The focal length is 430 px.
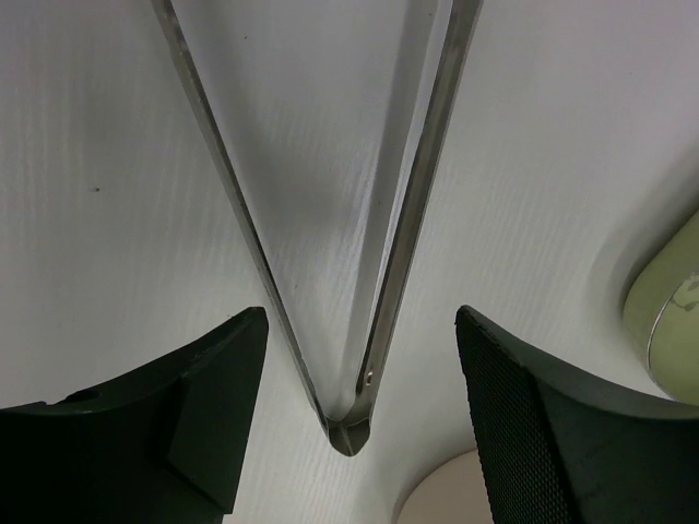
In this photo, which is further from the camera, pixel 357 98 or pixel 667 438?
pixel 357 98

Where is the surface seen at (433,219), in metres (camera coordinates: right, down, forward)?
(0.036, -0.020, 0.200)

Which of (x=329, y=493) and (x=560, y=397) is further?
(x=329, y=493)

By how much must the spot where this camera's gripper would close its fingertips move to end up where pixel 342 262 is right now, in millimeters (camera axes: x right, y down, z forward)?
(-7, -19, 46)

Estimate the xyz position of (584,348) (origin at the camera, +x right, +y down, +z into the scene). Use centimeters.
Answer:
(14.3, 5.4, 26.3)

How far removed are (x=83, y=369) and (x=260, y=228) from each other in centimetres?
9.8

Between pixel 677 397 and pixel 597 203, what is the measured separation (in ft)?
0.437

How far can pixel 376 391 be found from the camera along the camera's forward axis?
0.230m

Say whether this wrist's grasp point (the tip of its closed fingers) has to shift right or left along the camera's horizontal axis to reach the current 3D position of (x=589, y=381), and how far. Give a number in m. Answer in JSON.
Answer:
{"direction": "right", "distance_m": 0.045}

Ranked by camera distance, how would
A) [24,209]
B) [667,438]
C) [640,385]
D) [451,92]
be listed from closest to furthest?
1. [667,438]
2. [24,209]
3. [451,92]
4. [640,385]

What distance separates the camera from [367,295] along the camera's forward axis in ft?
0.675

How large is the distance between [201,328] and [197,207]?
0.055m

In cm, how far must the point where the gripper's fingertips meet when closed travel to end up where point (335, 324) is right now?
6.0

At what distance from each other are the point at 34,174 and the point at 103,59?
0.048 meters

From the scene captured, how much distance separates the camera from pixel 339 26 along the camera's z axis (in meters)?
0.158

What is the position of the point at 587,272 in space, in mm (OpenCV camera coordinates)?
(131, 6, 239)

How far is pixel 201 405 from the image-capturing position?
0.308 feet

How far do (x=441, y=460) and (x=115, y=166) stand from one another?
240mm

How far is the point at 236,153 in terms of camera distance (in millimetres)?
165

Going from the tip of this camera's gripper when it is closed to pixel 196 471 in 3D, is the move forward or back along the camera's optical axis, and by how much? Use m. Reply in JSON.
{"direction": "back", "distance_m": 0.059}

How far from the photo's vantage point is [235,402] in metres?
0.117

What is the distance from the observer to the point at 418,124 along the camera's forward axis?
7.11 inches

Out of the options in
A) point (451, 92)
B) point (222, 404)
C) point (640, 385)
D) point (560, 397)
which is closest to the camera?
point (560, 397)

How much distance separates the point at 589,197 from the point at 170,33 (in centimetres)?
20.4

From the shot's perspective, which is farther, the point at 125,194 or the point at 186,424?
the point at 125,194

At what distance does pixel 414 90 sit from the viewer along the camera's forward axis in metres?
0.175

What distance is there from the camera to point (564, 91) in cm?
19.3
